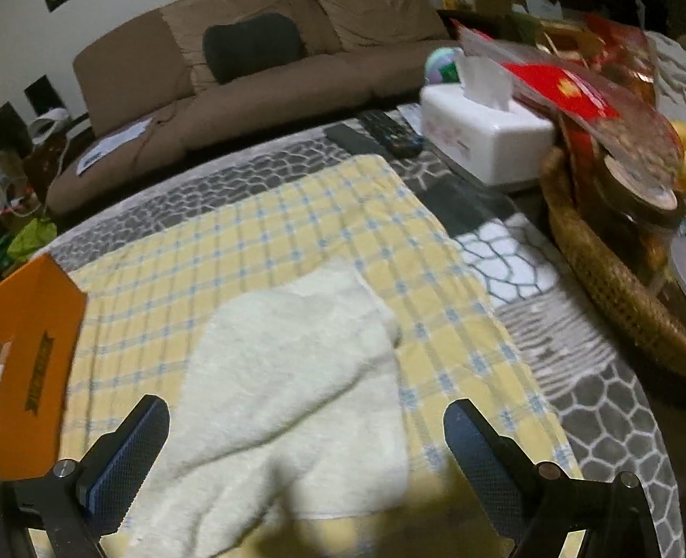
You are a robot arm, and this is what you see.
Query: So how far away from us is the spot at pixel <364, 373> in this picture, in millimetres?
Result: 219 mm.
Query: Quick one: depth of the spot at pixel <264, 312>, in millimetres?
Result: 271 mm.
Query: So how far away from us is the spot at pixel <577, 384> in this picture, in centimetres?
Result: 19.8 cm.
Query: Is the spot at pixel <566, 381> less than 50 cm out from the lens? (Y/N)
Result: Y.
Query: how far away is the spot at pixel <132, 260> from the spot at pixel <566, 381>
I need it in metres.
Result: 0.498 m.
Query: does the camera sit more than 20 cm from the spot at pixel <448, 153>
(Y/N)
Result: Y.
